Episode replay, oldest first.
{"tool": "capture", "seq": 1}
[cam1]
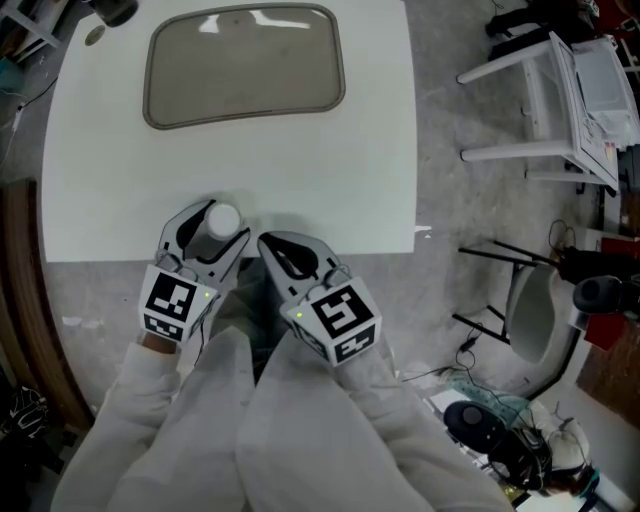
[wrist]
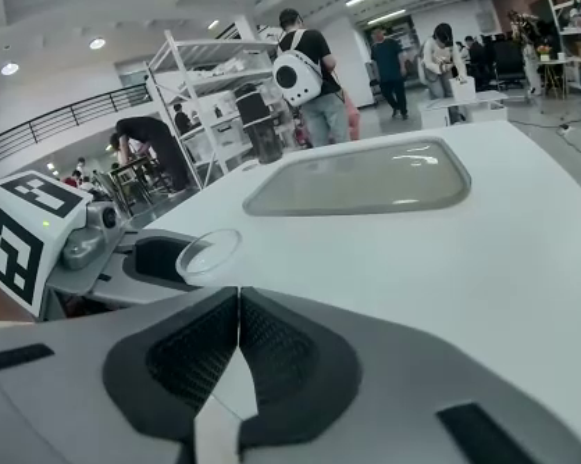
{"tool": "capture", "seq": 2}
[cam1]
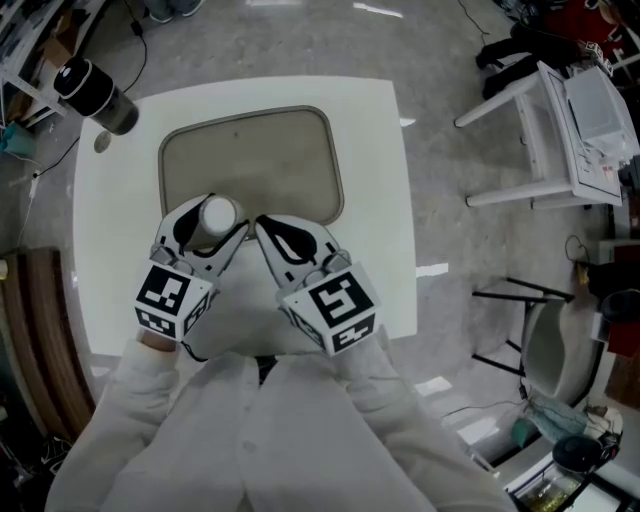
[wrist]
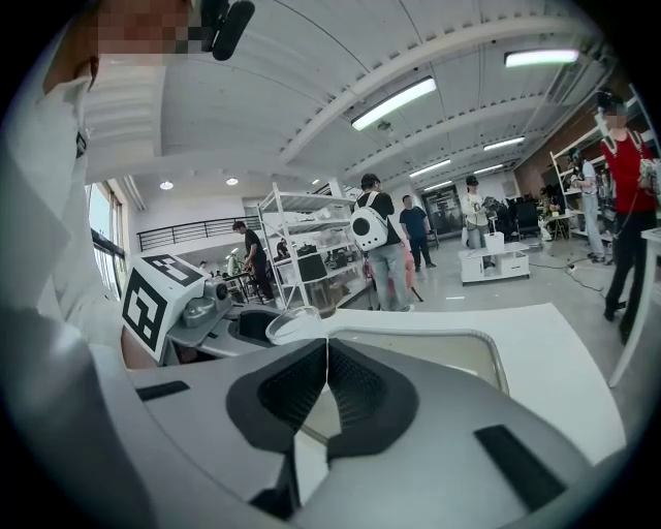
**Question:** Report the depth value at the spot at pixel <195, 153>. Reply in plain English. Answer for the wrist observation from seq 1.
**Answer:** 7.2ft, roughly.

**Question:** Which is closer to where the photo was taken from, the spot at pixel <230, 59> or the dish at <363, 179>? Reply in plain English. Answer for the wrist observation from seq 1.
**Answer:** The dish at <363, 179> is nearer the lens.

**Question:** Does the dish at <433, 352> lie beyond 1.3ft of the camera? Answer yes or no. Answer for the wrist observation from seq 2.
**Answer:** no

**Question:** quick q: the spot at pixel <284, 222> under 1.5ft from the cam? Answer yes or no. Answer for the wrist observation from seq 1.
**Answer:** yes

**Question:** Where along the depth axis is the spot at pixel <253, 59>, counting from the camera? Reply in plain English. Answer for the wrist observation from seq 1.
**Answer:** The camera is 7.4ft from the spot at pixel <253, 59>.

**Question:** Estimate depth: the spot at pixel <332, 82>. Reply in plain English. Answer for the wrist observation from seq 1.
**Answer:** Its depth is about 5.0ft.

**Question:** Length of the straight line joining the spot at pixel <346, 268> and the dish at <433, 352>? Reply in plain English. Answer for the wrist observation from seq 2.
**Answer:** Close to 8.0ft.

